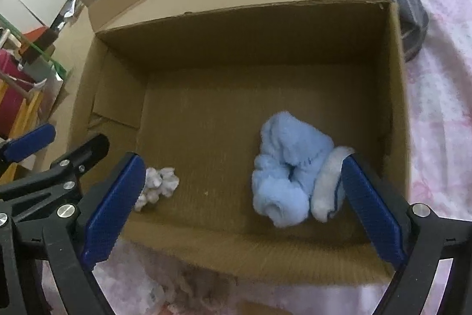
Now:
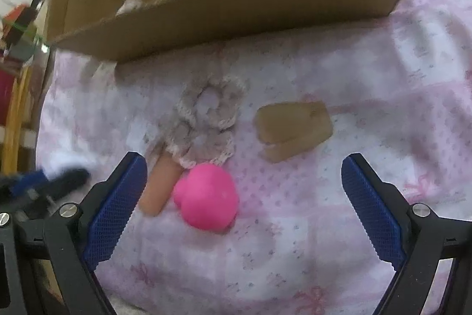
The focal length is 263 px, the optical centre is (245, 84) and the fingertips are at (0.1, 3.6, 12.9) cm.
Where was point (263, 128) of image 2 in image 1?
[242, 312]
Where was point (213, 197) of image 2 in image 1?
out of view
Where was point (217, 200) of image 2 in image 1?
out of view
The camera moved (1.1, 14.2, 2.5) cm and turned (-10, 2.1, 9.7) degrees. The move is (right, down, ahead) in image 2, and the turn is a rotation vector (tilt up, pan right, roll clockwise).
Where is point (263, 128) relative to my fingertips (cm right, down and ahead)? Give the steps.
Match in image 1: (242, 312)
Lens distortion: too large to triangulate
Depth ≈ 17.9 cm
Right of the camera = (x − centre x) × depth ÷ focal length = (263 − 245) × 17.9 ÷ 263 = 1.2 cm
Down from the camera = (y − centre y) × depth ÷ focal length = (128 − 84) × 17.9 ÷ 263 = 3.0 cm
Offset = (right, down, depth) − fingertips = (1.2, 3.0, 17.9) − (0.1, 3.6, 12.9) = (1.1, -0.6, 5.0) cm
Between the fingers? no
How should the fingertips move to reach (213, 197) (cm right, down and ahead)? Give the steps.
Match in image 1: out of view, so can't triangulate
Depth ≈ 14.3 cm
Right of the camera ≈ -1.9 cm
Down from the camera ≈ 6.6 cm
Offset = (right, down, depth) − fingertips = (-1.9, 6.6, 14.3) − (0.1, 3.6, 12.9) = (-2.0, 3.0, 1.4) cm
Between the fingers? no
